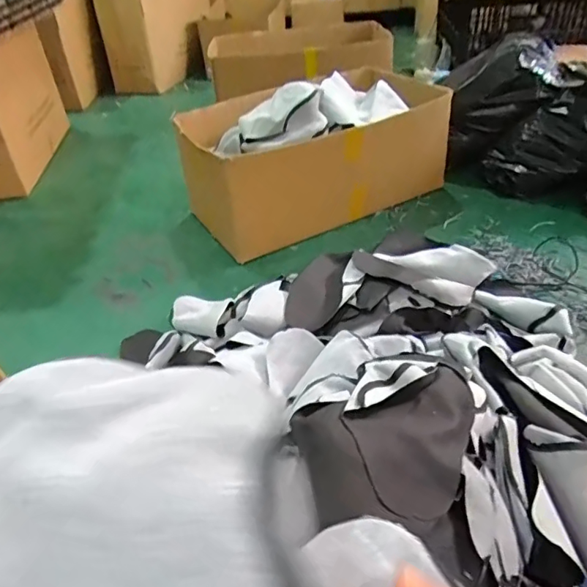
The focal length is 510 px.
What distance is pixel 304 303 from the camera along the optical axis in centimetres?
120.3

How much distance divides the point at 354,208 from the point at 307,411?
102.3 centimetres

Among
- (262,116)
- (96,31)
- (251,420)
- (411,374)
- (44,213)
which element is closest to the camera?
(251,420)

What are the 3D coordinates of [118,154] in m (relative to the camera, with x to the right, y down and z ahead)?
(-0.736, -0.588, 2.166)

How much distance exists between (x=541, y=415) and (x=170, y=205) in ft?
4.39

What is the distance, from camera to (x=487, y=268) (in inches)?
50.88

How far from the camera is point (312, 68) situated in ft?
6.55

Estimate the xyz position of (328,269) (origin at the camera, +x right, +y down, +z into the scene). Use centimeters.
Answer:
(8.7, -5.8, 125.8)

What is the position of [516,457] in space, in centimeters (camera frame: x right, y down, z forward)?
(33.4, 24.5, 77.0)

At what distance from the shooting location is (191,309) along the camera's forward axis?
1242mm

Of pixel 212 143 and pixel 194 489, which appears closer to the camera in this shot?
pixel 194 489

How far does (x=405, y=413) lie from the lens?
71.5 centimetres

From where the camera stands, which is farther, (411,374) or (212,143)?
(212,143)

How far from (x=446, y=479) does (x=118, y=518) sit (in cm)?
54.7

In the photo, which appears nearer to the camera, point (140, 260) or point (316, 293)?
point (316, 293)

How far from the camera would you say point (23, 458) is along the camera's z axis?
9.30 inches

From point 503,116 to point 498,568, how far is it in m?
1.47

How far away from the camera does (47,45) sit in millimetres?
2231

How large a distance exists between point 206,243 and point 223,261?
0.12 meters

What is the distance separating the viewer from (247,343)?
3.425 feet

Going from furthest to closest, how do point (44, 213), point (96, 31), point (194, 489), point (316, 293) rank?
point (96, 31)
point (44, 213)
point (316, 293)
point (194, 489)

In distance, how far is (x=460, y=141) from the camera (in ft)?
5.60

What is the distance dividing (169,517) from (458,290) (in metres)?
1.08
